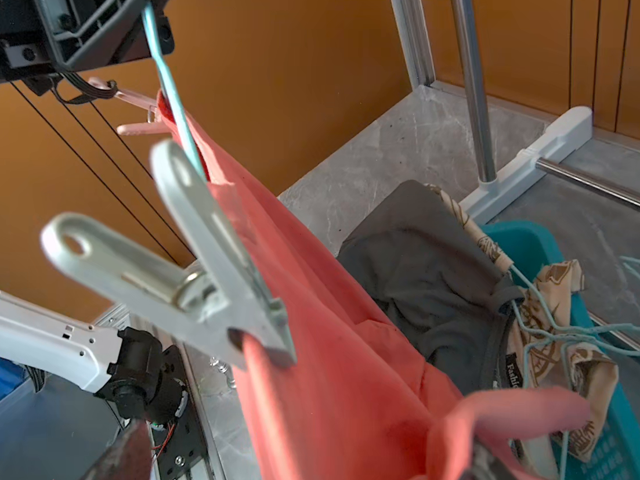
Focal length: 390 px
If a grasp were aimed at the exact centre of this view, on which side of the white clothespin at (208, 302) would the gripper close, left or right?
right
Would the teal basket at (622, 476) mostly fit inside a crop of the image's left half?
no
